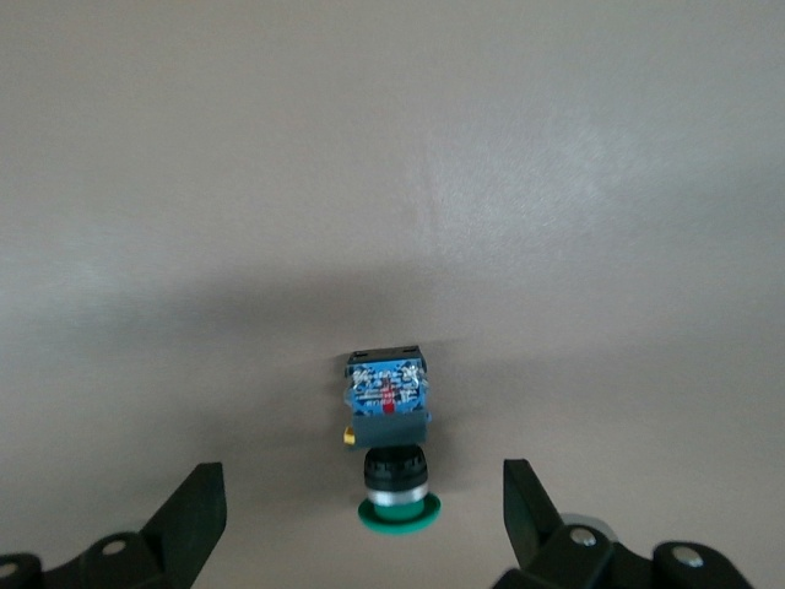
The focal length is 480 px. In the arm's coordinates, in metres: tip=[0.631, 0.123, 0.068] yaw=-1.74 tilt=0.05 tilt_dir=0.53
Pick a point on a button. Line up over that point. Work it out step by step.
Button: pixel (389, 432)
Where the gripper would land: (373, 425)
Offset right in the picture ~ 0.007 m
Offset up in the picture ~ -0.004 m
Picture right, in the arm's axes = (cos(yaw), sin(yaw)) = (cos(-1.74), sin(-1.74)) = (-0.168, -0.986)
Picture up, in the arm's axes = (-sin(yaw), cos(yaw)) = (0.986, -0.168)
Move = offset right * picture right + offset up * picture up = 0.007 * (-0.168, -0.986) + (-0.004) * (0.986, -0.168) = (-0.005, -0.006) m
Target = tip + move = (0.631, 0.123) + (-0.005, -0.006) = (0.626, 0.117) m
Distance to move = sqrt((-0.005)**2 + (-0.006)**2) = 0.008 m
Lined up before moving (within 0.02 m)? 0.008 < 0.02, so yes
